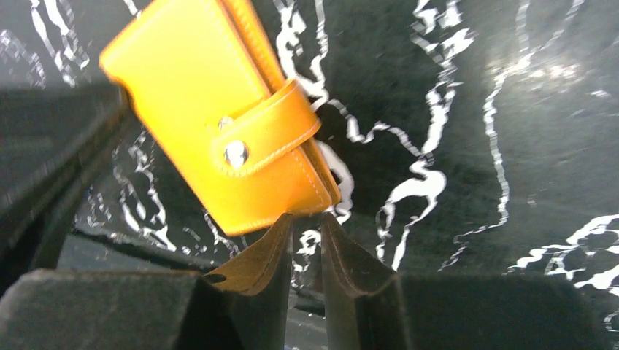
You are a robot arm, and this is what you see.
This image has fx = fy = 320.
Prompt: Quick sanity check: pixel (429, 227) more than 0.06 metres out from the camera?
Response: yes

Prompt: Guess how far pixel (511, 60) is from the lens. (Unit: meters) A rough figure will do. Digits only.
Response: 0.10

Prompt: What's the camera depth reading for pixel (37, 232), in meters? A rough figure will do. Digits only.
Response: 0.14

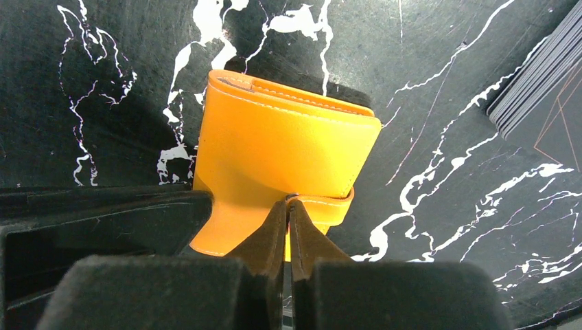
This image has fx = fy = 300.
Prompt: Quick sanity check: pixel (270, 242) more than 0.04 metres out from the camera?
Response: yes

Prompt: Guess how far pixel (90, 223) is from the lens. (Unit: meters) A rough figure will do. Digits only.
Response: 0.10

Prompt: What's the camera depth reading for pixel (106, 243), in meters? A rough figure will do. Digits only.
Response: 0.11

